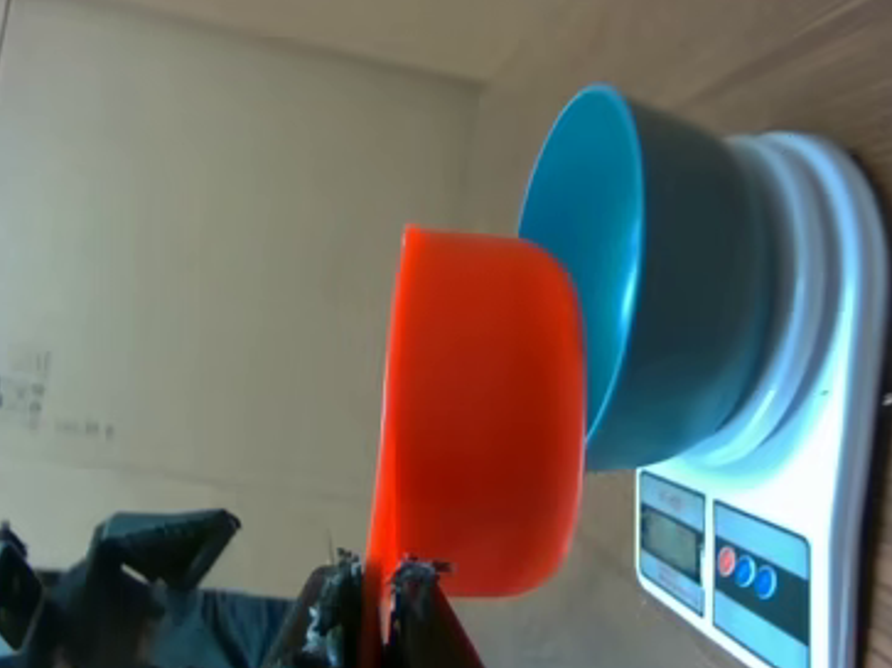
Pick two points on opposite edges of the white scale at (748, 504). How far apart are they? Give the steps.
Physical span ≈ 21.8 cm
Opposite edges: (738, 658), (789, 133)
Span in pixels = √((789 − 738)² + (658 − 133)²) = 527 px
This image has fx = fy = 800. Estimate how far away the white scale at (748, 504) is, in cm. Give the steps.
Depth = focal length × physical span / span in pixels = 800 × 21.8 / 527 = 33.1 cm
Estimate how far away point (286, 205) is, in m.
1.122
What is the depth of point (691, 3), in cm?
49.6
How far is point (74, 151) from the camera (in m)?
1.078
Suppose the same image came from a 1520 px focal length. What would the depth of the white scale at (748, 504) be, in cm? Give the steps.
Depth = focal length × physical span / span in pixels = 1520 × 21.8 / 527 = 62.9 cm
